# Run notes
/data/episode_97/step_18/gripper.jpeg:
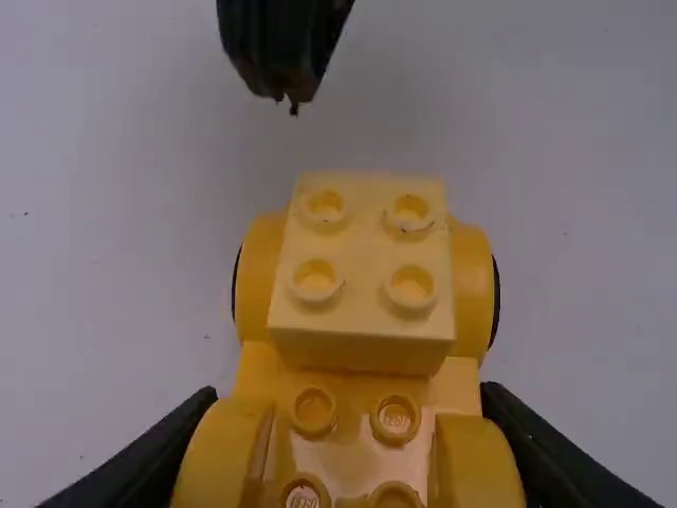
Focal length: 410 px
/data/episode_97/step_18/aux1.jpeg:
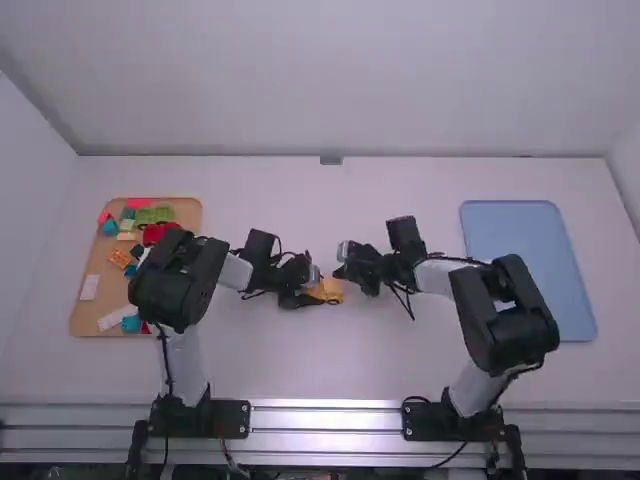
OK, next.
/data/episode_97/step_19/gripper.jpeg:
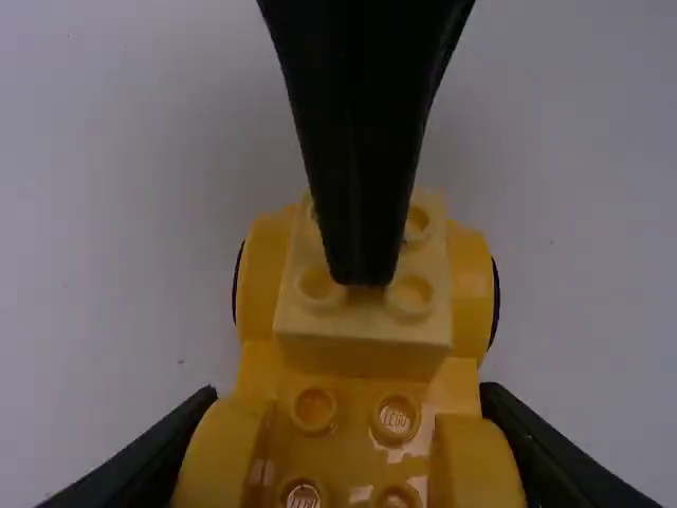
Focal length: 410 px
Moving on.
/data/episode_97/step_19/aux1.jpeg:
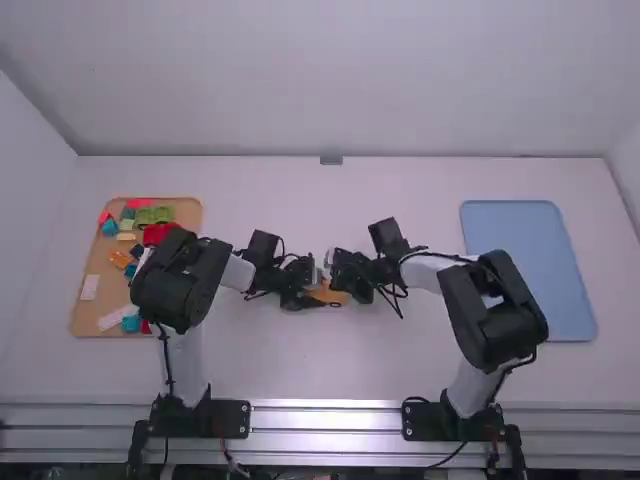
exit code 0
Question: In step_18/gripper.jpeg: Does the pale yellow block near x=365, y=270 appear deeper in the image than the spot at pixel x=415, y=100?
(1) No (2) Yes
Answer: (1)

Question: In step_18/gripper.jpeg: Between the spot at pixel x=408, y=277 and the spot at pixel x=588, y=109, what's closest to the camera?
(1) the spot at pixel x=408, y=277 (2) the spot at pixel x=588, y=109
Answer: (1)

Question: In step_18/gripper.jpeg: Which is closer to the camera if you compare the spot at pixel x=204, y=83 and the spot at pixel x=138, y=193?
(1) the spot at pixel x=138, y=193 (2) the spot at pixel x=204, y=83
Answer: (1)

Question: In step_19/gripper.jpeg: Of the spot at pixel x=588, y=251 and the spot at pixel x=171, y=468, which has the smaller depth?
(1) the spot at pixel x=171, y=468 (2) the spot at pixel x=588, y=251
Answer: (1)

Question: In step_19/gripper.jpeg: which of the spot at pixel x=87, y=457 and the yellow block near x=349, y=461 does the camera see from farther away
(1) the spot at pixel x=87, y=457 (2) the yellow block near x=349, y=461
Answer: (1)

